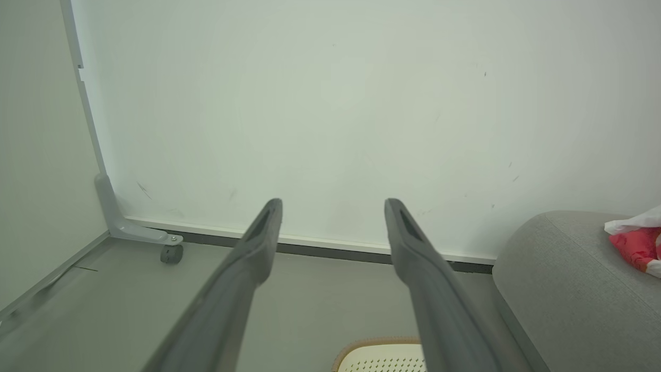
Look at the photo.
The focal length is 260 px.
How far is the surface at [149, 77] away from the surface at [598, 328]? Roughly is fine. 1034 millimetres
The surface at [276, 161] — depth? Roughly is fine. 682 millimetres
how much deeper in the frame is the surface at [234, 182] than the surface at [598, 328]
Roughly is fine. 318 millimetres
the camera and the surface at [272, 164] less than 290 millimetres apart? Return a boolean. false
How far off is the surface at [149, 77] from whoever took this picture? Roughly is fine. 603 millimetres
